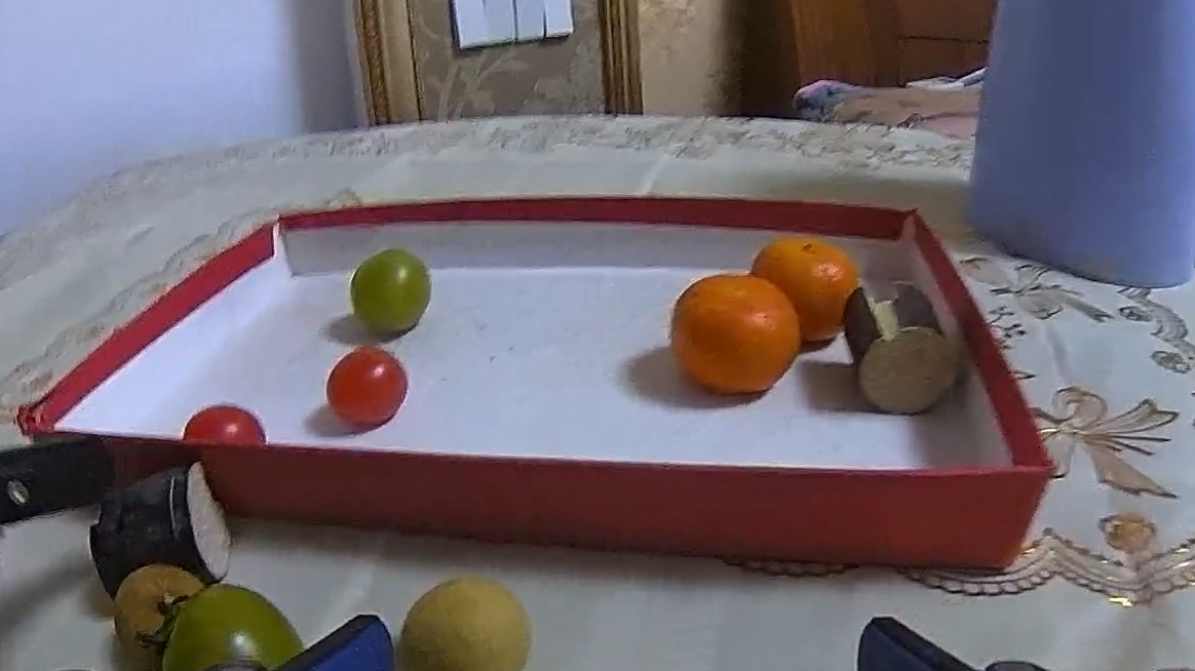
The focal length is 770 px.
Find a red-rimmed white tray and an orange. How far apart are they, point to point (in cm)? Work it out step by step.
Red-rimmed white tray: at (552, 420), depth: about 25.0 cm
Orange: at (735, 331), depth: about 23.7 cm
Difference in the image plane: about 6.4 cm
Depth difference = 25.0 - 23.7 = 1.3 cm
Straight-line distance = sqrt(difference in the image plane^2 + depth difference^2) = sqrt(6.4^2 + 1.3^2) = 6.5 cm
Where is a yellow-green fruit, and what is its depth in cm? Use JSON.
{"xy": [467, 637], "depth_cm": 15.5}
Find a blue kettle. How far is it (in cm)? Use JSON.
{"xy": [1100, 164], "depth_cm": 31.8}
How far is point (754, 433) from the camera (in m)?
0.239
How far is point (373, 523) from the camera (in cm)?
20.5
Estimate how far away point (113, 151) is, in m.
0.807
